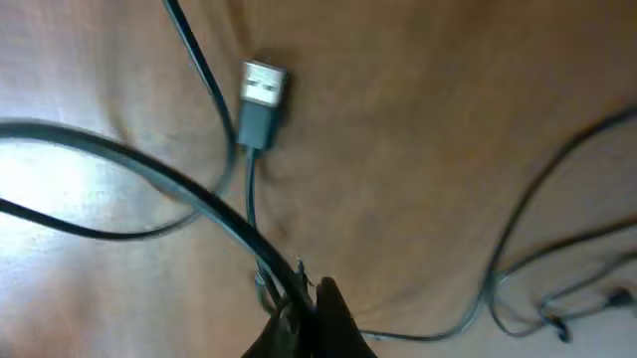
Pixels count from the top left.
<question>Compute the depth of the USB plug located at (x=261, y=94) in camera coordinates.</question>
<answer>Depth: 11.2cm.</answer>
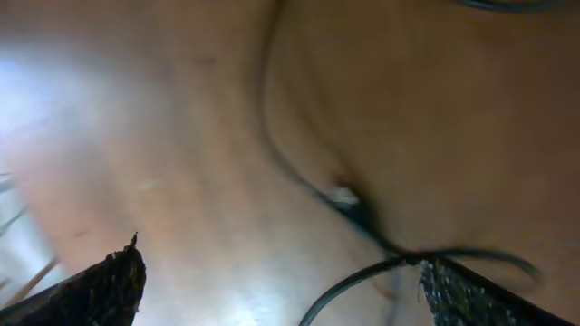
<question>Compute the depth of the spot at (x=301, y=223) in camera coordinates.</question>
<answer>Depth: 18.3cm.</answer>
